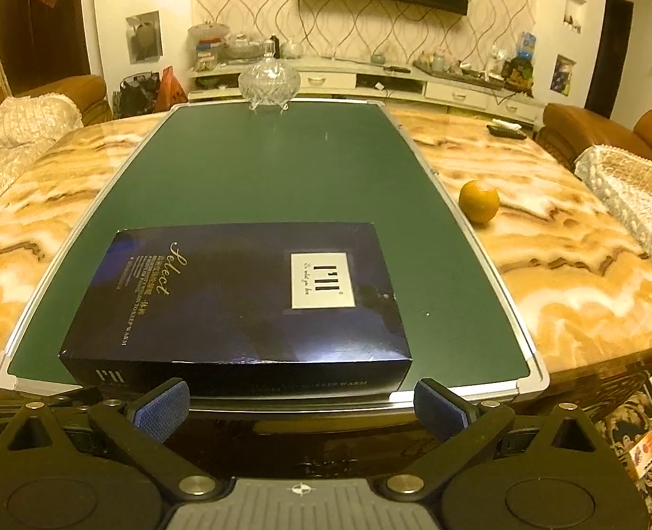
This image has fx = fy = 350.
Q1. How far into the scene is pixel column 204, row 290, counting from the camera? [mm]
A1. 270

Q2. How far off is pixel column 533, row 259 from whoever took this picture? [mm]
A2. 456

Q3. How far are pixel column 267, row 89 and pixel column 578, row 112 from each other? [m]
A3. 1.507

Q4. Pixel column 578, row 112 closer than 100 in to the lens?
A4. yep

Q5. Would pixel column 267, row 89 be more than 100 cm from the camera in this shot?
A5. nope

